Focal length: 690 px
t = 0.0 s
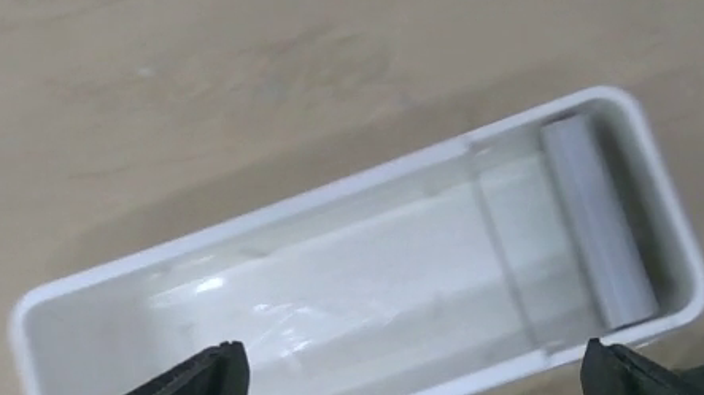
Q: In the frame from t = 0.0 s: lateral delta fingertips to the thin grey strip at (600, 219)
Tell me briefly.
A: Roughly 0.072 m right for the thin grey strip at (600, 219).
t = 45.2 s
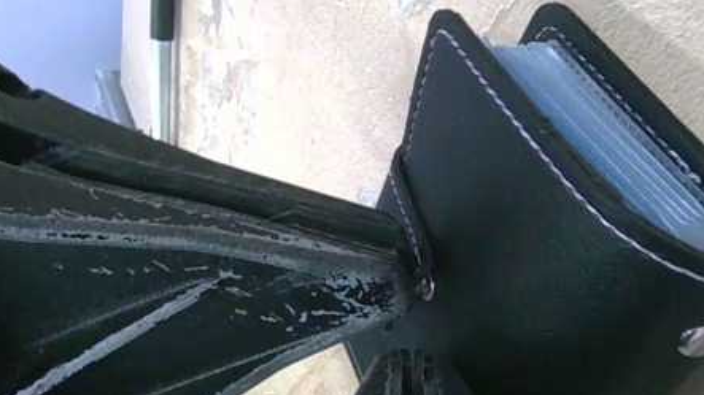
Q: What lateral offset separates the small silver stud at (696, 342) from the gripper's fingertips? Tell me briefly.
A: 0.042 m right, approximately.
